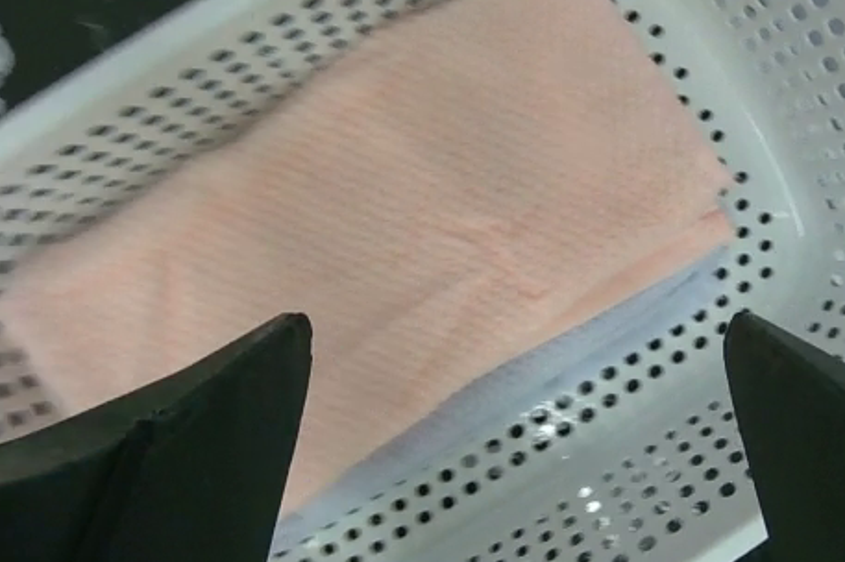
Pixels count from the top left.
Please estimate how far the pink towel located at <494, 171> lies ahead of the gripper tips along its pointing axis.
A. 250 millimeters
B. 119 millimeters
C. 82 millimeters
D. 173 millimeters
B.
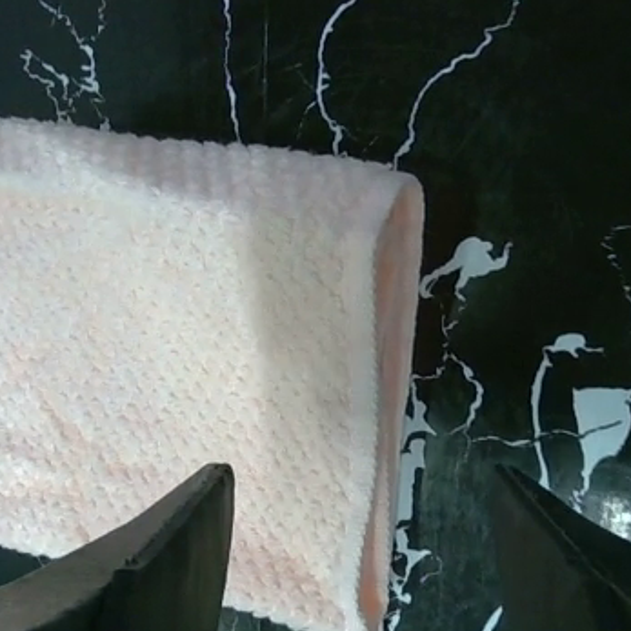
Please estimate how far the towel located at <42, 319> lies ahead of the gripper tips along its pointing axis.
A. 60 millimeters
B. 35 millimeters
A.
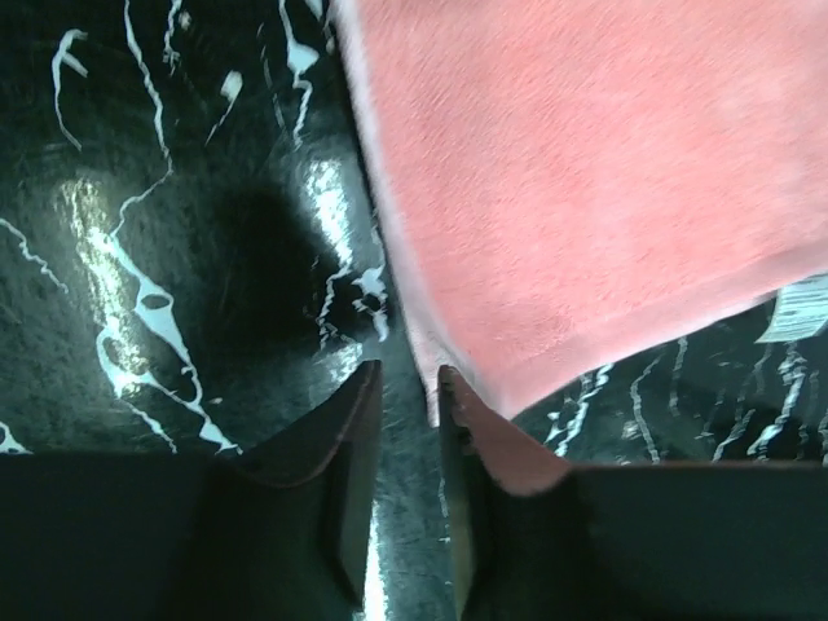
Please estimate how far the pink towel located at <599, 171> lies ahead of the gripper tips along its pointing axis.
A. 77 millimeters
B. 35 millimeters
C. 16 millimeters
A.
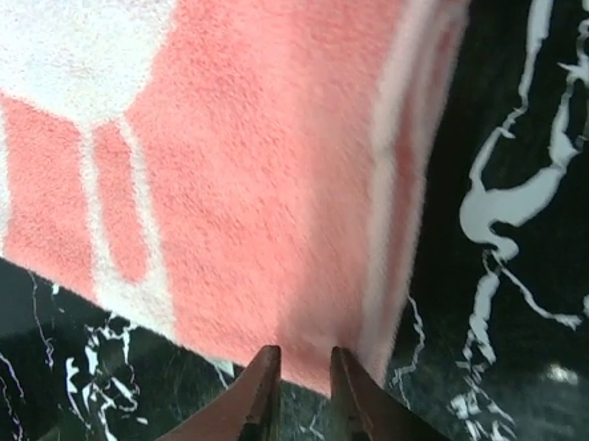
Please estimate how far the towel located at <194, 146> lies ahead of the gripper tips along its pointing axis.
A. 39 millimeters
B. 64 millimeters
A.
